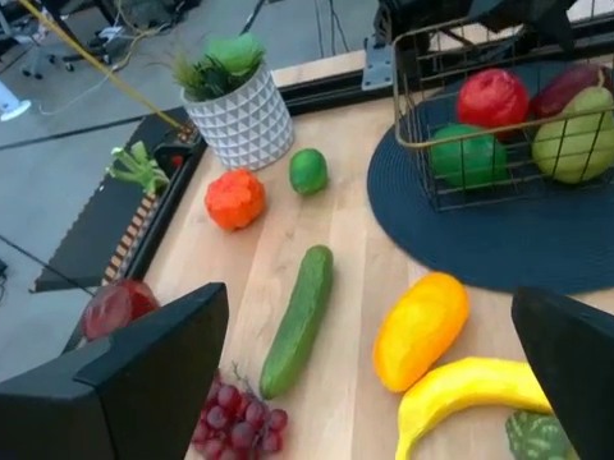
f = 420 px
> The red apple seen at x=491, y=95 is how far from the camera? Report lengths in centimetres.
about 44.2 cm
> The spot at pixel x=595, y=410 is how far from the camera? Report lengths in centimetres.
about 7.6 cm
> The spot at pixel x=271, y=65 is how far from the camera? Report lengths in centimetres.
about 296.8 cm
